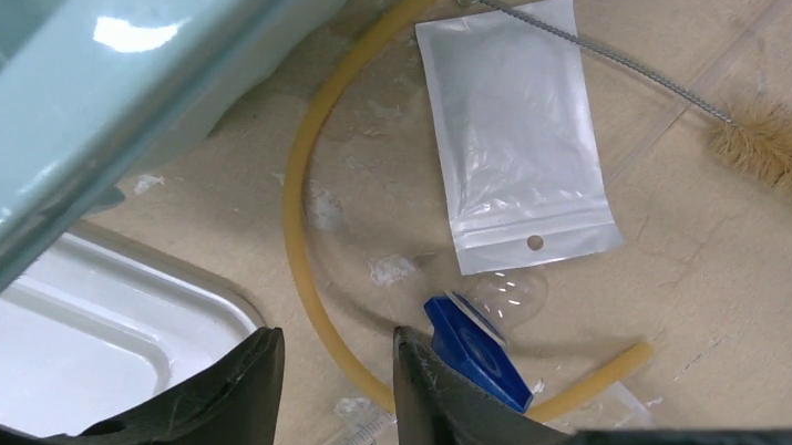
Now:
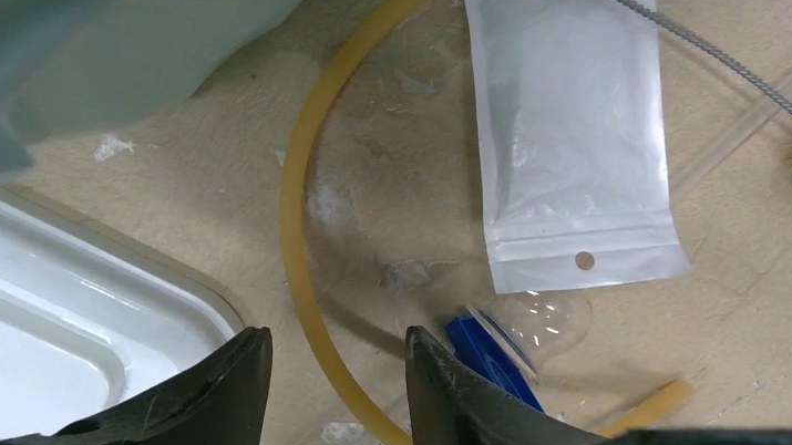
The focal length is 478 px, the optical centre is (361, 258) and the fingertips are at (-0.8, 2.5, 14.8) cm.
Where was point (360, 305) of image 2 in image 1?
[357, 296]
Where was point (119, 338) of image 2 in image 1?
[164, 336]
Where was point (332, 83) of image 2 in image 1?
[317, 115]
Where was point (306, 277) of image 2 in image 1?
[309, 275]
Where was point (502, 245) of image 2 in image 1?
[466, 235]
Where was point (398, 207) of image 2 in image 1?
[380, 211]
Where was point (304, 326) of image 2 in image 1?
[310, 317]
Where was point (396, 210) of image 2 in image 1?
[379, 214]
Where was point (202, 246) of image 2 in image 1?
[223, 256]
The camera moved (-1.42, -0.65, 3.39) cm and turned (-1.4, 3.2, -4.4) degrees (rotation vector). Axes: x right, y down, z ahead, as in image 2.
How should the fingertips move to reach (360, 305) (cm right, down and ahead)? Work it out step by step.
In image 1: (357, 296)
Lens distortion: small
With the camera's turn undone = (357, 296) rotated by (1.4, -3.2, 4.4) degrees = (328, 283)
Disparity in x = 328 - 360 = -32 px
Pixels from centre = 328 - 361 = -33 px
Depth = (focal length * move right - pixels from centre * move ahead) / disparity = (478 * (-1.42) - (-33) * 3.39) / (-32) = (-678.76 - (-111.87)) / (-32) = -566.89 / (-32) = 17.7 cm
Right of the camera = (x - centre x) * depth / focal length = (360 - 361) * 17.7 / 478 = 0.0 cm
Down from the camera = (y - centre y) * depth / focal length = (305 - 258) * 17.7 / 478 = 1.7 cm
From the fingertips = (right, down, depth) - fingertips = (0.0, 1.7, 17.7) - (-0.8, 2.5, 14.8) = (0.8, -0.8, 2.9) cm
Between the fingers? no
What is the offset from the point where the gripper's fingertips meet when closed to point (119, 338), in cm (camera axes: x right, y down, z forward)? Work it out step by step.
In image 1: (164, 336)
Lens distortion: small
With the camera's turn undone = (164, 336) rotated by (1.4, -3.2, 4.4) degrees = (128, 309)
Disparity in y = 309 - 338 = -29 px
Pixels from centre = 309 - 258 = 51 px
Depth = (focal length * move down - pixels from centre * move ahead) / disparity = (478 * (-0.65) - 51 * 3.39) / (-29) = (-310.7 - 172.89) / (-29) = -483.59 / (-29) = 16.7 cm
Right of the camera = (x - centre x) * depth / focal length = (119 - 361) * 16.7 / 478 = -8.5 cm
Down from the camera = (y - centre y) * depth / focal length = (338 - 258) * 16.7 / 478 = 2.8 cm
From the fingertips = (right, down, depth) - fingertips = (-8.5, 2.8, 16.7) - (-0.8, 2.5, 14.8) = (-7.7, 0.3, 1.9) cm
Between the fingers? no
